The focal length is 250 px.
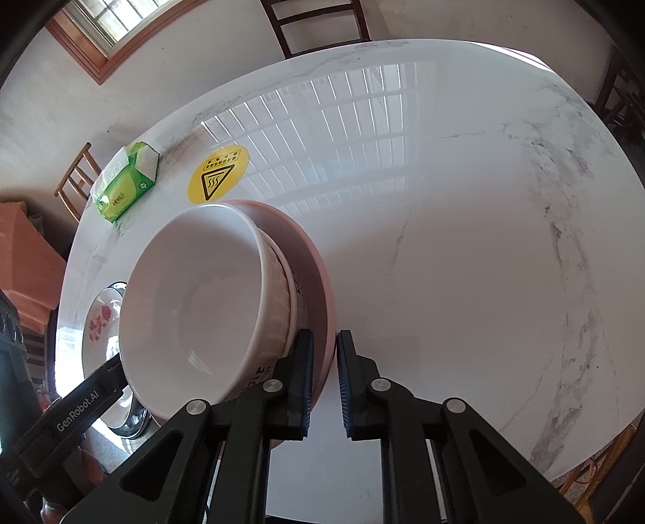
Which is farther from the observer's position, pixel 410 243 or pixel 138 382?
pixel 410 243

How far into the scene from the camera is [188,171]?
311 mm

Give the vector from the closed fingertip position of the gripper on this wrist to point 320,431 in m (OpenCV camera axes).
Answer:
(-0.002, 0.083, 0.033)

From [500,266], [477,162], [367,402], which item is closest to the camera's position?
[367,402]

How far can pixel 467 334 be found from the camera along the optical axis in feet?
0.51

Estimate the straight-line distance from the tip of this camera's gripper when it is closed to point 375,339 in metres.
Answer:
0.06

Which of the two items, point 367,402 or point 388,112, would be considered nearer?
point 367,402

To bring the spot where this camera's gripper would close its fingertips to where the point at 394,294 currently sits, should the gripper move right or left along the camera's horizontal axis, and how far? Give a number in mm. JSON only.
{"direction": "right", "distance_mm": 54}

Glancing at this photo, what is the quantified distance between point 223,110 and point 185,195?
19.5 cm

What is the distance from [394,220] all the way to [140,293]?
202mm

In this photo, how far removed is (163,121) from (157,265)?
22.62 inches

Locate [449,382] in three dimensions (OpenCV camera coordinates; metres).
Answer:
(0.092, 0.078, 0.148)

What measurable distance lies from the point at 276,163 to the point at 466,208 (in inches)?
8.00

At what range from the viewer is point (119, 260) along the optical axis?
0.993 ft

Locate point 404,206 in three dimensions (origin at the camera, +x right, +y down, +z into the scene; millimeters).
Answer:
(71, -58, 200)

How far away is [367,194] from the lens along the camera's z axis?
0.701 feet

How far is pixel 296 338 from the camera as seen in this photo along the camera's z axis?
11.0 centimetres

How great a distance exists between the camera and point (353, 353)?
0.321 ft

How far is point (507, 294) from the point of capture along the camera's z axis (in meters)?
0.15

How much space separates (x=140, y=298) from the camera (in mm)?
134

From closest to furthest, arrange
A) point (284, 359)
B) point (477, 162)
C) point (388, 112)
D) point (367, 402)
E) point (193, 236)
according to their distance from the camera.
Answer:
point (367, 402), point (284, 359), point (193, 236), point (477, 162), point (388, 112)

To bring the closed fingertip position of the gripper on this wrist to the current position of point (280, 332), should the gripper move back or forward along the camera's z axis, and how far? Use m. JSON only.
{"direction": "back", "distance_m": 0.029}

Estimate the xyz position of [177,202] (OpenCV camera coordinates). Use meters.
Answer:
(-0.200, -0.098, 0.292)

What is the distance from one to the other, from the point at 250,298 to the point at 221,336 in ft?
0.10

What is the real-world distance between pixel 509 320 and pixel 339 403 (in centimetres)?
14.5

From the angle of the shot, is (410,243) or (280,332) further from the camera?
(410,243)

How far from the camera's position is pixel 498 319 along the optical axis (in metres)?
0.15
